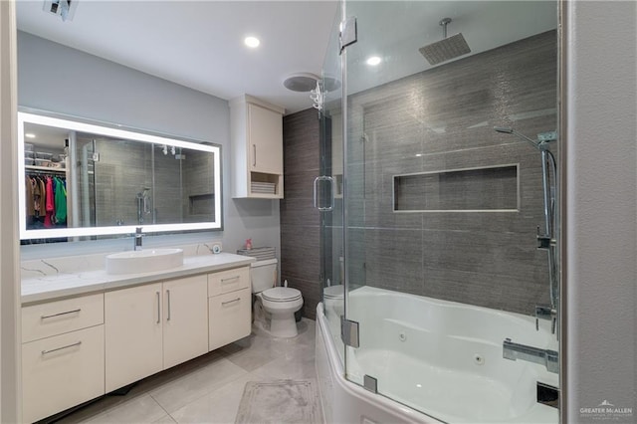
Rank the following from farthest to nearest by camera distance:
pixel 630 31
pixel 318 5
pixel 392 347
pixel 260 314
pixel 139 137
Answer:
pixel 260 314 → pixel 139 137 → pixel 392 347 → pixel 318 5 → pixel 630 31

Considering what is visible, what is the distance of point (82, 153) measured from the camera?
1962 millimetres

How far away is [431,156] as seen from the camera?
2.03 m

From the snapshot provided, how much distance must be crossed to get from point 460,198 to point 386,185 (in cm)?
54

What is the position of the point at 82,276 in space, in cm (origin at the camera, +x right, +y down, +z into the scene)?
(-150, 41, 175)

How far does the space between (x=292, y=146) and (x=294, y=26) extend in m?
1.51

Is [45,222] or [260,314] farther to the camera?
[260,314]

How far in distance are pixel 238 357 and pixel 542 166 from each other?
8.24ft

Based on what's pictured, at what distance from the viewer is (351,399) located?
1178mm

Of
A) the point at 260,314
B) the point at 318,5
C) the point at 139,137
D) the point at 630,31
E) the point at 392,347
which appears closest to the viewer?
the point at 630,31

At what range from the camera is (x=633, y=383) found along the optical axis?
0.47m

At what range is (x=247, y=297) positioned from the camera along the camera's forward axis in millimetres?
2389

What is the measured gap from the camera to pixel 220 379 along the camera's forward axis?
1.97 meters

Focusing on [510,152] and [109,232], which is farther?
[109,232]

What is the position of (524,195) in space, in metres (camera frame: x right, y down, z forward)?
(1.25, -0.10, 1.68)

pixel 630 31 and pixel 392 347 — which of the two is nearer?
pixel 630 31

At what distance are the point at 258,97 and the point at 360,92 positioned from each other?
1.21 metres

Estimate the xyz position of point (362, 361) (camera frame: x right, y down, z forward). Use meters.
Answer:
(0.23, 0.78, 1.44)

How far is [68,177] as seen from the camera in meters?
1.89

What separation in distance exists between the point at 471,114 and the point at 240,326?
7.84ft

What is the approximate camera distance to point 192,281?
6.64 feet

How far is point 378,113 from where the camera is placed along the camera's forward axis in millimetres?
2191

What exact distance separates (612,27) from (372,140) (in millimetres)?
1770
